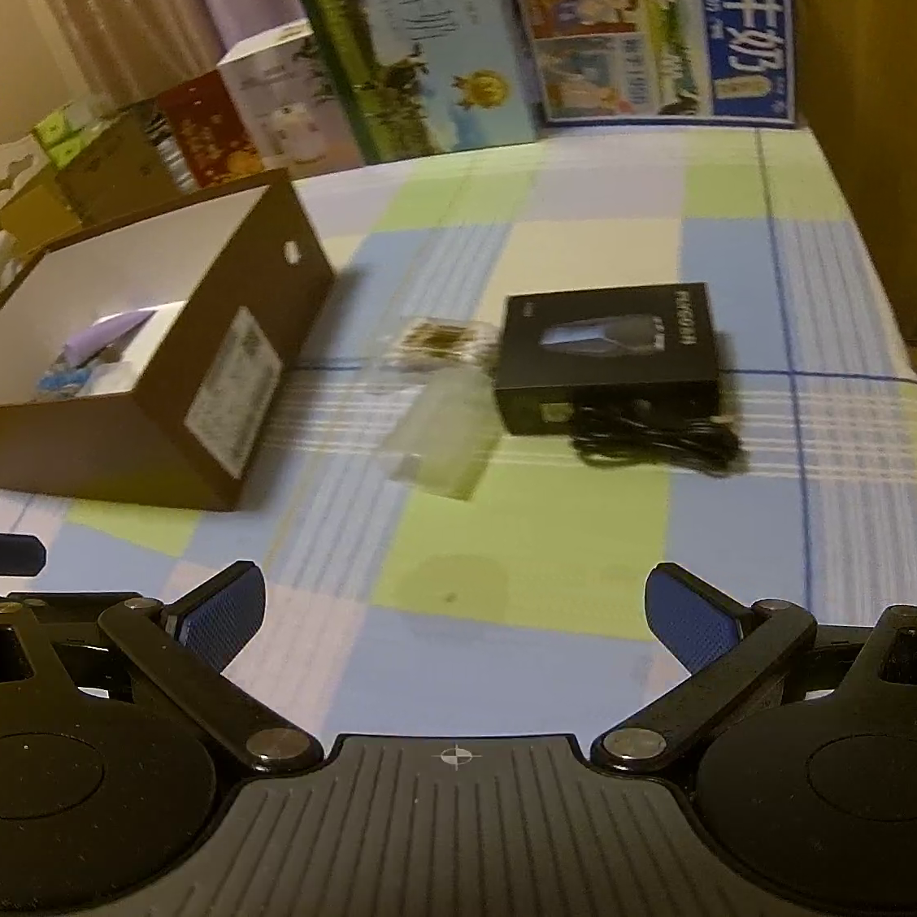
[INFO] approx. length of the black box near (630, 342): 12.2 cm
